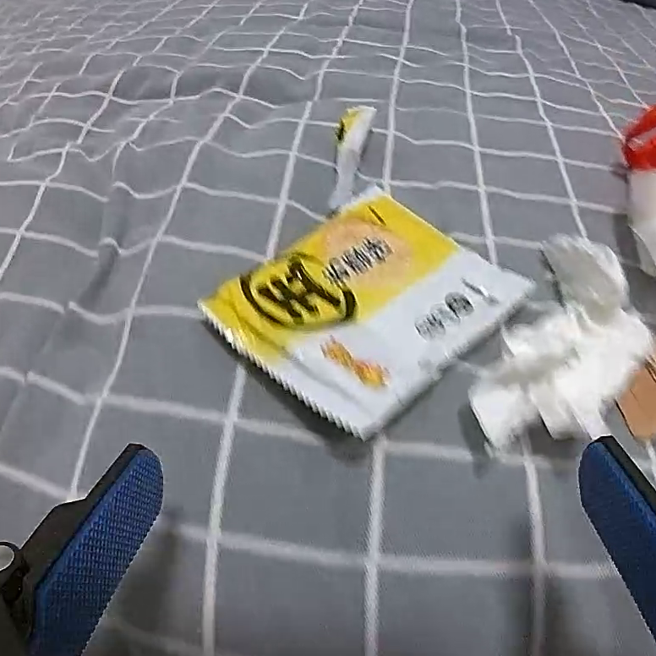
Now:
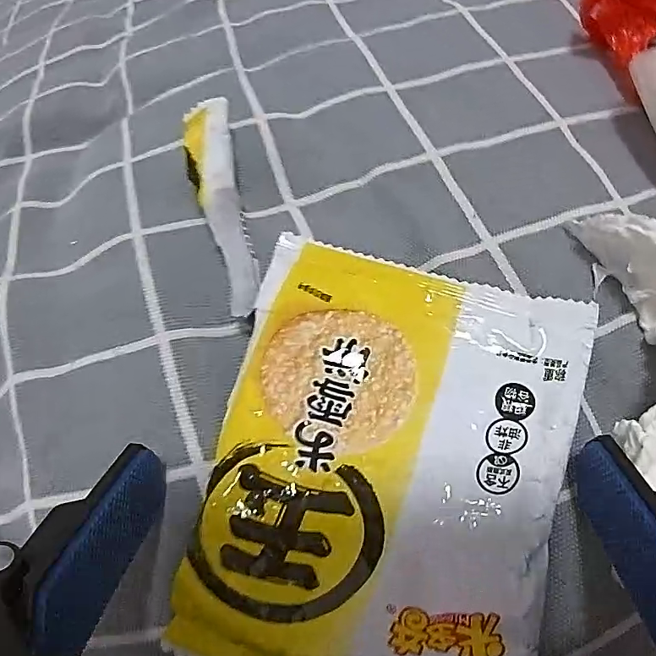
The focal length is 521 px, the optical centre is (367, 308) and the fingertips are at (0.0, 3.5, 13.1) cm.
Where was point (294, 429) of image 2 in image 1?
[331, 260]
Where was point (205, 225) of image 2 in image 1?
[333, 167]
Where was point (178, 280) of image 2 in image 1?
[305, 183]
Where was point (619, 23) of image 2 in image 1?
[647, 157]
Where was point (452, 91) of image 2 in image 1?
[514, 163]
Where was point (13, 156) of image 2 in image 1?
[229, 90]
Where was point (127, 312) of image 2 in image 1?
[268, 184]
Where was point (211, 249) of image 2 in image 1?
[332, 176]
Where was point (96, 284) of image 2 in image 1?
[256, 166]
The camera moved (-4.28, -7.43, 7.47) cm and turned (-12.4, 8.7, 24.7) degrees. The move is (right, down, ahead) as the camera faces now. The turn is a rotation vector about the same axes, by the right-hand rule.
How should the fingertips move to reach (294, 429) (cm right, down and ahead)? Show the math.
Match in image 1: (331, 260)
Lens distortion: small
Without the rotation = (331, 260) rotated by (12.4, -8.7, -24.7) degrees = (206, 182)
Disparity in y = 182 - 429 = -247 px
Pixels from centre = 182 - 308 = -126 px
Depth = (focal length * move down - pixels from centre * move ahead) / disparity = (521 * (-7.43) - (-126) * 7.47) / (-247) = (-3871.03 - (-941.22)) / (-247) = -2929.81 / (-247) = 11.9 cm
Right of the camera = (x - centre x) * depth / focal length = (294 - 367) * 11.9 / 521 = -1.7 cm
Down from the camera = (y - centre y) * depth / focal length = (429 - 308) * 11.9 / 521 = 2.8 cm
From the fingertips = (right, down, depth) - fingertips = (-1.7, 2.8, 11.9) - (0.0, 3.5, 13.1) = (-1.7, -0.7, -1.2) cm
Between the fingers? yes
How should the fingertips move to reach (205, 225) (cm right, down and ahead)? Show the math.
Match in image 1: (333, 167)
Lens distortion: small
Without the rotation = (333, 167) rotated by (12.4, -8.7, -24.7) degrees = (159, 83)
Disparity in y = 83 - 225 = -142 px
Pixels from centre = 83 - 308 = -225 px
Depth = (focal length * move down - pixels from centre * move ahead) / disparity = (521 * (-7.43) - (-225) * 7.47) / (-142) = (-3871.03 - (-1680.75)) / (-142) = -2190.28 / (-142) = 15.4 cm
Right of the camera: about -5.0 cm
Down from the camera: about -2.6 cm
From the fingertips = (right, down, depth) - fingertips = (-5.0, -2.6, 15.4) - (0.0, 3.5, 13.1) = (-5.0, -6.1, 2.3) cm
Between the fingers? no
